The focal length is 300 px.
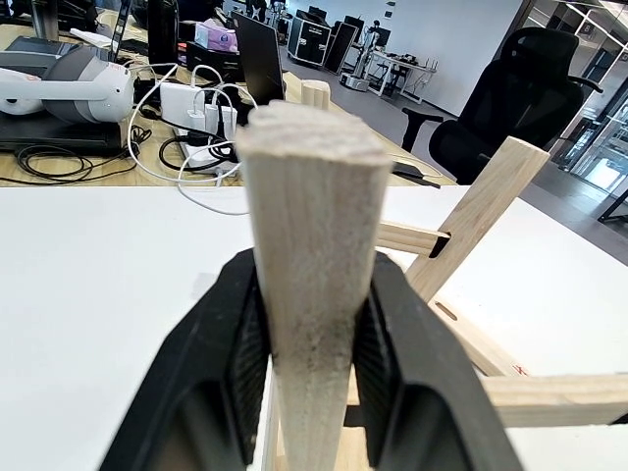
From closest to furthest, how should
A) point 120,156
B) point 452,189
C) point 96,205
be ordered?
point 96,205 → point 120,156 → point 452,189

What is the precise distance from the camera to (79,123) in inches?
19.33

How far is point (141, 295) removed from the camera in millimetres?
306

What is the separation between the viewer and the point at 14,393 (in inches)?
8.38

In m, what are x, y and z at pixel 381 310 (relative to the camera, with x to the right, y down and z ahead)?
(0.014, 0.014, 0.062)

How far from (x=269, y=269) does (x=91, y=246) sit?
365mm

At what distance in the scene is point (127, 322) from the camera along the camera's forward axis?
28.0cm

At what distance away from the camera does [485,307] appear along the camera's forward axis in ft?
1.475

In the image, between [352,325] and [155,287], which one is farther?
[155,287]

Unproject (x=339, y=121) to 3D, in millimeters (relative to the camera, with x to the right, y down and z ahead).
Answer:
(6, -26, 63)

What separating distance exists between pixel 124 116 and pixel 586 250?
3.483 ft

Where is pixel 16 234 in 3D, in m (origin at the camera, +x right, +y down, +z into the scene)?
(-0.323, -0.010, 0.322)

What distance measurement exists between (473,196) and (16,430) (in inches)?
13.77

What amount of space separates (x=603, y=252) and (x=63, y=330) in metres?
1.099

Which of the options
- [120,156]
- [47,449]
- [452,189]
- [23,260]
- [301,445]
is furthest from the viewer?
[452,189]

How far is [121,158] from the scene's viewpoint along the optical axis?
0.501 meters

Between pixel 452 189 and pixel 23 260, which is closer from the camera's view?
pixel 23 260

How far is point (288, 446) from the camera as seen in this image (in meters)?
0.104

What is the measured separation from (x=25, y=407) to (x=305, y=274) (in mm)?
275

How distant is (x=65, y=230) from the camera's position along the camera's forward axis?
346mm

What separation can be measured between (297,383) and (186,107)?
0.593m

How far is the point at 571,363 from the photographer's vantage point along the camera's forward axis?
0.405m
